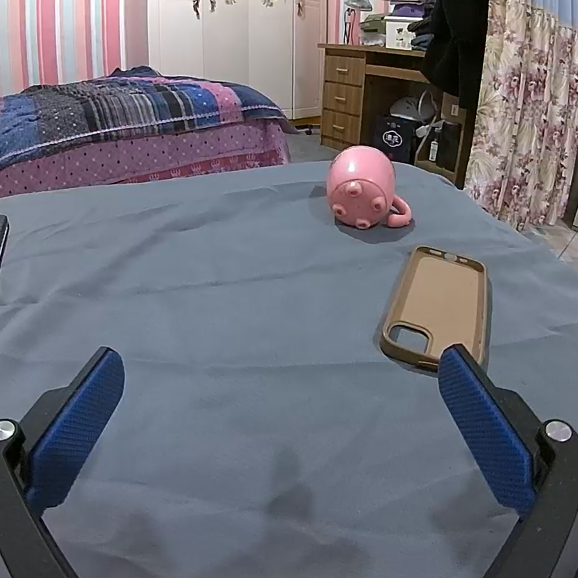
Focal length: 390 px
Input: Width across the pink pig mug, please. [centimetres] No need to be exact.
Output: 8 centimeters
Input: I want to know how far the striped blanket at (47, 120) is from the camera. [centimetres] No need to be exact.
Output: 101 centimeters
